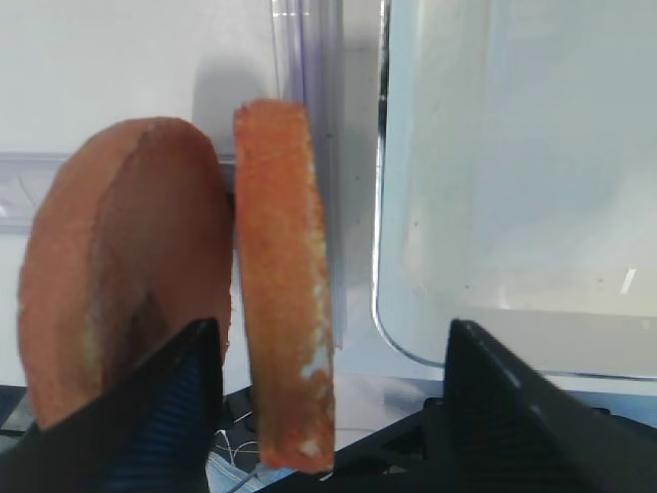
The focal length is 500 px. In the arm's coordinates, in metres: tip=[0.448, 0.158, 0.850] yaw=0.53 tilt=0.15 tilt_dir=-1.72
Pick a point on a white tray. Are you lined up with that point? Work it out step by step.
White tray: at (516, 213)
Going straight down, the gripper lands at: (333, 339)
Error right in the picture ≈ 0.060 m
Error up in the picture ≈ 0.000 m
Picture right, in the arm's axes = (cos(yaw), sin(yaw)) = (cos(0.53), sin(0.53)) = (0.863, 0.506)
Picture up, in the arm's axes = (-sin(yaw), cos(yaw)) = (-0.506, 0.863)
Move = error right · picture right + error up · picture up = 0.060 · (0.863, 0.506) + 0.000 · (-0.506, 0.863) = (0.052, 0.030) m
Goal = tip + move = (0.448, 0.158) + (0.052, 0.030) = (0.500, 0.188) m
Length of the move = √(0.052² + 0.030²) = 0.060 m
Lined up (within 0.02 m)? 0.060 ≥ 0.02, so no
